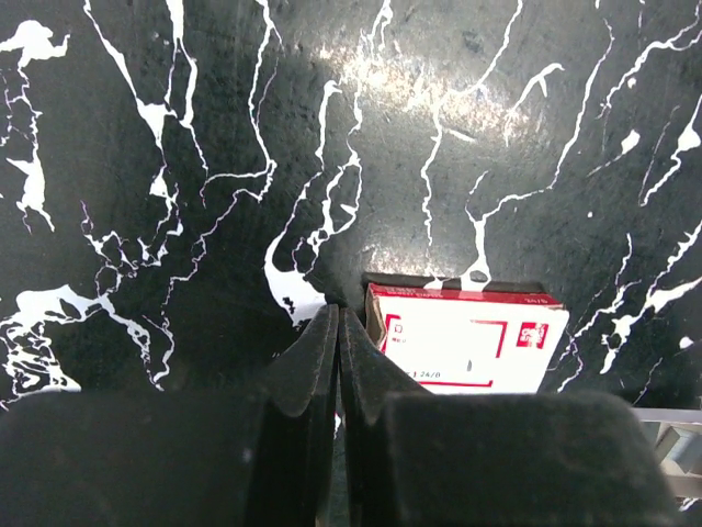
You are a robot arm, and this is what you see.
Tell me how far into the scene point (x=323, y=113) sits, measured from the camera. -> about 128 mm
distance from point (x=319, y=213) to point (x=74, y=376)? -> about 104 mm
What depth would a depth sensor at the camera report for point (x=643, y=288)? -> about 161 mm
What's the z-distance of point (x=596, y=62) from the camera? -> about 131 mm
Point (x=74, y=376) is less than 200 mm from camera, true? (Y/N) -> Y
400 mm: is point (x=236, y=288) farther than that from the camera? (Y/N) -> N
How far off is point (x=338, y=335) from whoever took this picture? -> about 123 mm
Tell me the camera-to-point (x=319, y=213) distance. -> about 139 mm
